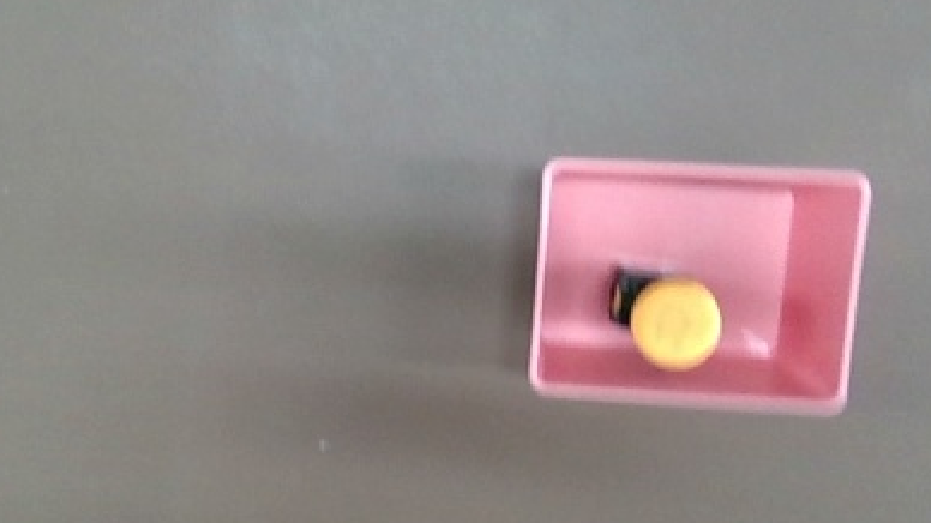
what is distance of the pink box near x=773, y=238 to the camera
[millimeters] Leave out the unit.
485
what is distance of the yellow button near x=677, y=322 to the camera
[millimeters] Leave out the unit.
416
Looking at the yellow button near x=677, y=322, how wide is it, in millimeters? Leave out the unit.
39
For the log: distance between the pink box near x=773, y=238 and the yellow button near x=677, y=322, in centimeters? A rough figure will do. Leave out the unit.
11
